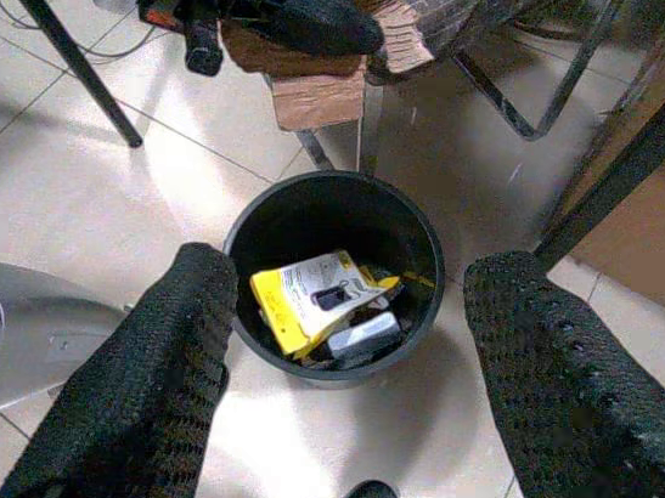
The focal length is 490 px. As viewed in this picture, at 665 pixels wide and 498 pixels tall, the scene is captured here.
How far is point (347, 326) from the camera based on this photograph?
25.52 inches

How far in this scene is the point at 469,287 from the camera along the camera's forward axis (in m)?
0.10

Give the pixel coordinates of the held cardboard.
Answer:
(314,98)

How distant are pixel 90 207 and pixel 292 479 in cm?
57.3

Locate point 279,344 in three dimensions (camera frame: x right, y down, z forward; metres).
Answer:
(-0.066, 0.114, 0.600)

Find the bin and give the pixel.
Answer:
[332,210]

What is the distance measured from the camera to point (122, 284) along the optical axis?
0.81m

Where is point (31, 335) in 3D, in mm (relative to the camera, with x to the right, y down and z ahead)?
(-188, 54, 304)

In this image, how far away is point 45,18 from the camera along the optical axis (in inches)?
25.24

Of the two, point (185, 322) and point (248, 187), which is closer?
point (185, 322)

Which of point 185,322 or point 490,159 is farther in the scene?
point 490,159

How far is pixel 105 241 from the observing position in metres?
0.84

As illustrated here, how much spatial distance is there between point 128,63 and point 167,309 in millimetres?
1076

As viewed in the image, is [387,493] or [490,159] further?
[490,159]

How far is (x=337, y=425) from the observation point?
2.299 feet

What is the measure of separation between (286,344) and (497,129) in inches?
22.37

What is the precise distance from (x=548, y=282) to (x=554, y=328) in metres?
0.01

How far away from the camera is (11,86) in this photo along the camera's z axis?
1.00 metres

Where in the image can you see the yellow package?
(310, 294)

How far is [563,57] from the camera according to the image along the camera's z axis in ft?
3.07
